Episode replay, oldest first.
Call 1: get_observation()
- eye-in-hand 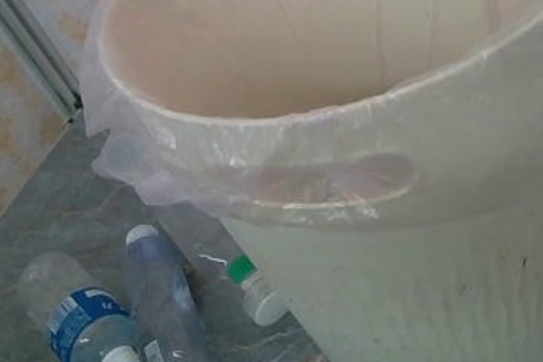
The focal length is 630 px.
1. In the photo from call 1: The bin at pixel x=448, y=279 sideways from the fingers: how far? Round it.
Right by 9 cm.
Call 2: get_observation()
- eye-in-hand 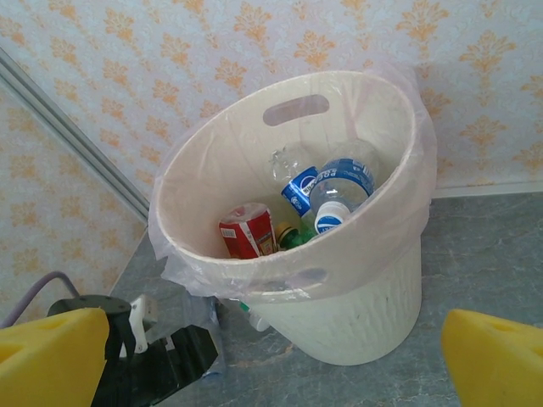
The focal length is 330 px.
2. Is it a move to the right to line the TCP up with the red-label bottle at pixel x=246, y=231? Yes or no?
No.
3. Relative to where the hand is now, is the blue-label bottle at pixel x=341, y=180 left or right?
Right.
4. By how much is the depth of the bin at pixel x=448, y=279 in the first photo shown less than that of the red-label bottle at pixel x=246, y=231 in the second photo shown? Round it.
8 cm.
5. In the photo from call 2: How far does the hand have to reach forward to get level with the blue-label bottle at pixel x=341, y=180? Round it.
About 23 cm.
